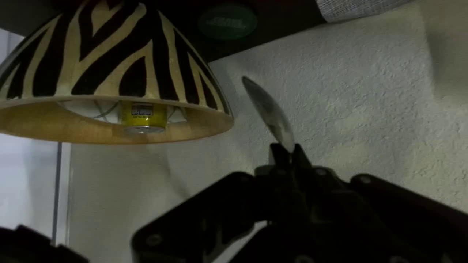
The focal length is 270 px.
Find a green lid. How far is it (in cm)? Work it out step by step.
Pixel: (228, 20)
Edge pixels: (198, 21), (257, 21)
Apparent size = 257 - 198 = 59 px
True size: about 8.9 cm
Depth = focal length * true size / apparent size = 270 * 8.9 / 59 = 40.7 cm
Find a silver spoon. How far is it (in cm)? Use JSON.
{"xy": [276, 123], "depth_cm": 16.6}
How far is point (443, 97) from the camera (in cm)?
33.9
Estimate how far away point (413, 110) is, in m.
0.354
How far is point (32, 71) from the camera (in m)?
0.244
